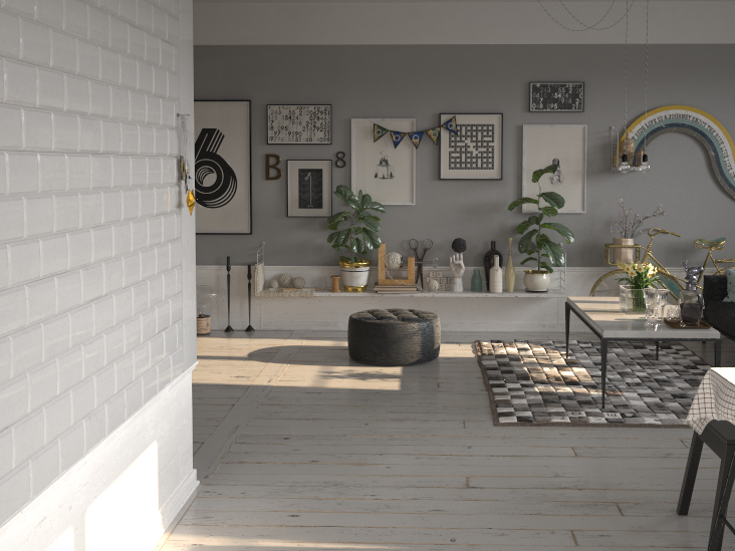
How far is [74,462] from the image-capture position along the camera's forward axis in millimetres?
2821

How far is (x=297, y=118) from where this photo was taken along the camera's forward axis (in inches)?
318

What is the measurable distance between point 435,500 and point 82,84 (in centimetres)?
240

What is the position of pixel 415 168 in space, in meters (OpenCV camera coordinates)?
(0.44, -0.98, 8.06)

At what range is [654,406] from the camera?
5.56m

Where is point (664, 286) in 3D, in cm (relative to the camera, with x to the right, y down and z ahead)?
(265, 10, 786)

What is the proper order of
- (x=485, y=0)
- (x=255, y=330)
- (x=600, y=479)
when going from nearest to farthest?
(x=600, y=479) → (x=485, y=0) → (x=255, y=330)

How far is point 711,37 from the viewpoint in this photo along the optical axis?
776 centimetres

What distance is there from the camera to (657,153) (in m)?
7.92

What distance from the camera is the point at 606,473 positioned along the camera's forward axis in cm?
443

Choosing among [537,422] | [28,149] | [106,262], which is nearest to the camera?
[28,149]

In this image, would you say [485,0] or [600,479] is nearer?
[600,479]

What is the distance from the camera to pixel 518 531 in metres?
3.75

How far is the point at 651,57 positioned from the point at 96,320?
6.32 m

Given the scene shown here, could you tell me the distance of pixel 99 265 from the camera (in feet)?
9.80

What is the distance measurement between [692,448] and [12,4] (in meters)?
3.13

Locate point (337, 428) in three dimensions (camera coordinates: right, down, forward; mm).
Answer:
(-169, 879, 5221)

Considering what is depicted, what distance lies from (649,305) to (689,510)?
1.90 m

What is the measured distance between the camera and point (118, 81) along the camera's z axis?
3.12 m

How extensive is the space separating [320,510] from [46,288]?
1.88m

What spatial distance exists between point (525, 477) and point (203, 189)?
15.8 feet

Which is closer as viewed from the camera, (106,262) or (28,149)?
(28,149)
